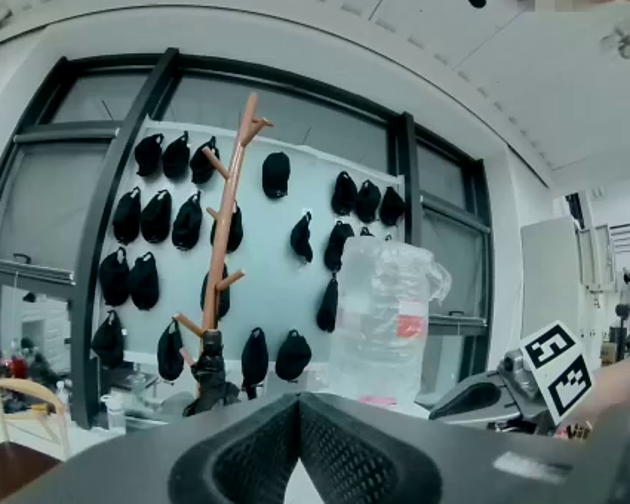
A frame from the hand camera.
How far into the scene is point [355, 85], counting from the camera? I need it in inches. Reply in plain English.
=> It's 56.3 inches away.
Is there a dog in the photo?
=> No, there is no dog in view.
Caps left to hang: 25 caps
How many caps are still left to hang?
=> 25 caps
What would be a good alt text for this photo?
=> A wide-angle view from a gripper facing a wooden coat stand, with many black caps hung on a pale board behind it.
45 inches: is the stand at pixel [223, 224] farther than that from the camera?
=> no
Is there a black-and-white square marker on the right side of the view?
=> Yes, there is.
